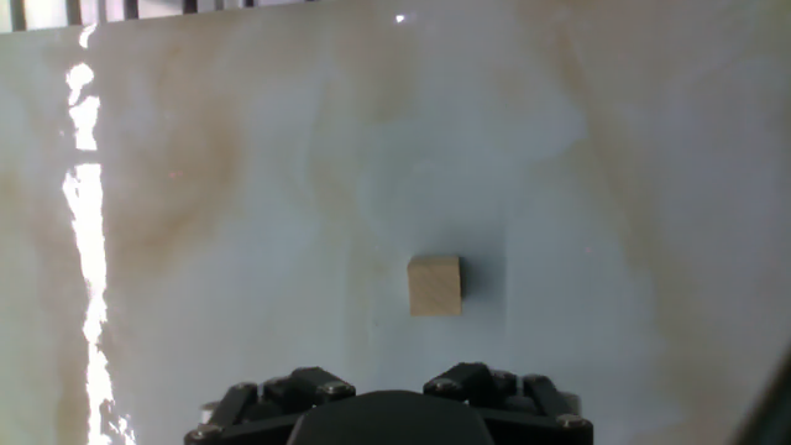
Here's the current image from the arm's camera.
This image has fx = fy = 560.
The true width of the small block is 31 mm.
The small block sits 327 mm from the camera.
